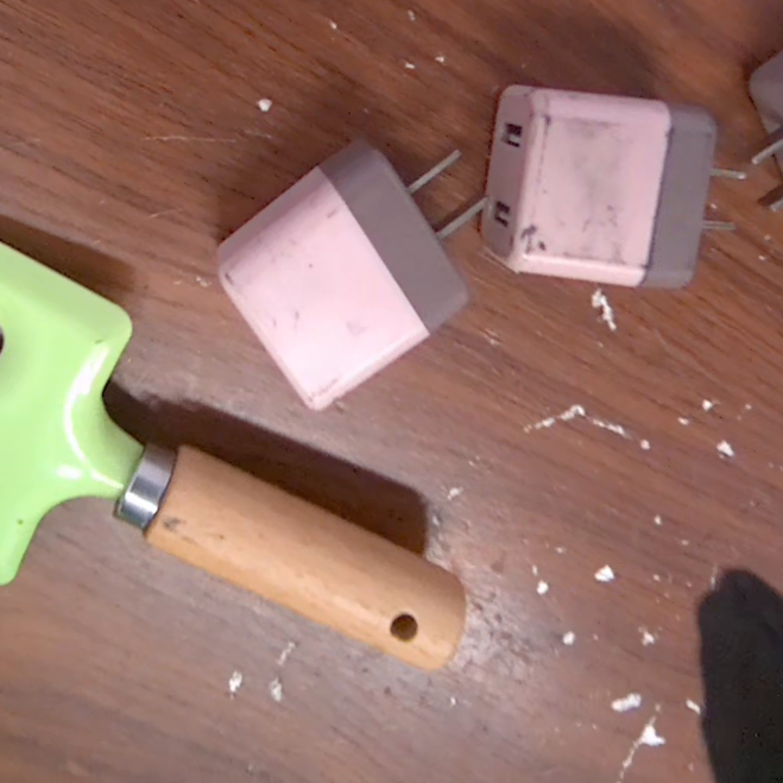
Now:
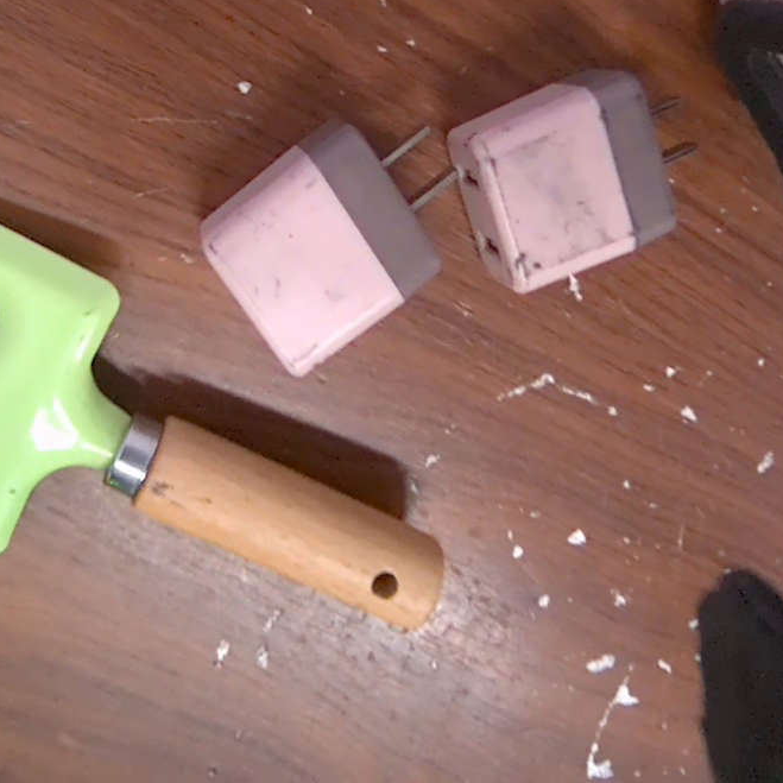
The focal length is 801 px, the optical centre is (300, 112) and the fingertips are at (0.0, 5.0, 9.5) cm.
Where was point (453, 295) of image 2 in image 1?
[480, 322]
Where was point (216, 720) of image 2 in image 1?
[228, 752]
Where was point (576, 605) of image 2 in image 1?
[602, 643]
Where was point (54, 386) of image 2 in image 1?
[63, 414]
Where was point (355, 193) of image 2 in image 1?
[379, 222]
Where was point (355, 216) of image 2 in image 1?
[379, 246]
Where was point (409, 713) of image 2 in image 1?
[426, 749]
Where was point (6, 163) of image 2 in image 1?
[16, 182]
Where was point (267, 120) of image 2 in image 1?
[288, 139]
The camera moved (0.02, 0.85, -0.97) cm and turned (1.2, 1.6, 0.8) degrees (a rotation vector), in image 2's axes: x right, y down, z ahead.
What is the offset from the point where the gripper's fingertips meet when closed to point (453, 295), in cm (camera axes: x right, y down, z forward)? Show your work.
Match in image 1: (480, 322)
Lens distortion: small
With the camera's turn undone = (480, 322) rotated by (-1.2, -1.6, -0.8) degrees = (461, 336)
Parallax in y = 336 - 295 = 41 px
Pixels from centre = 336 - 112 = 224 px
Depth = (focal length · move down - pixels from centre · move ahead) / parallax = (801 · 0.85 - 224 · (-0.97)) / 41 = (680.85 - (-217.28)) / 41 = 898.13 / 41 = 21.9 cm
Right of the camera ≈ 4.2 cm
Down from the camera ≈ 4.7 cm
Offset = (right, down, depth) - fingertips = (4.2, 4.7, 21.9) - (0.0, 5.0, 9.5) = (4.2, -0.3, 12.4) cm
Would closing now pinch that exact spot? no
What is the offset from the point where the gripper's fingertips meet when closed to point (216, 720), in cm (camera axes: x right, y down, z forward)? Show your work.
Match in image 1: (228, 752)
Lens distortion: small
With the camera's turn undone = (228, 752) rotated by (-1.2, -1.6, -0.8) degrees = (213, 783)
Parallax in y = 783 - 720 = 63 px
Pixels from centre = 783 - 112 = 671 px
Depth = (focal length · move down - pixels from centre · move ahead) / parallax = (801 · 0.85 - 671 · (-0.97)) / 63 = (680.85 - (-650.87)) / 63 = 1331.72 / 63 = 21.1 cm
Right of the camera ≈ -2.2 cm
Down from the camera ≈ 15.0 cm
Offset = (right, down, depth) - fingertips = (-2.2, 15.0, 21.1) - (0.0, 5.0, 9.5) = (-2.2, 10.0, 11.6) cm
Would closing now pinch that exact spot? no
